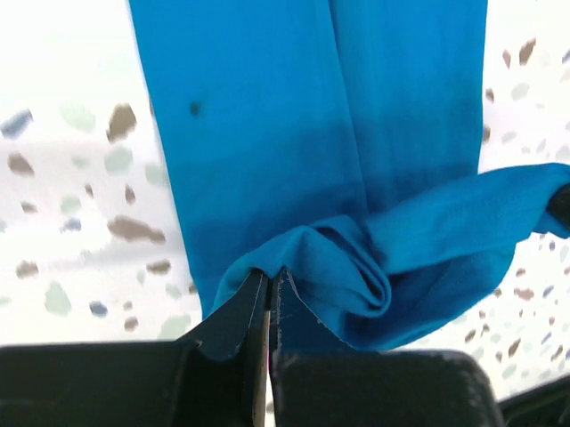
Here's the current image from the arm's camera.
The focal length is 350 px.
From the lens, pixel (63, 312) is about 19.5 cm away.
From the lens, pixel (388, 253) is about 16.6 cm away.
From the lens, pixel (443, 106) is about 24.5 cm away.
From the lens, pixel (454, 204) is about 16.0 cm away.
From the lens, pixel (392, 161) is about 24.0 cm away.
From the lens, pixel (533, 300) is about 33.6 cm away.
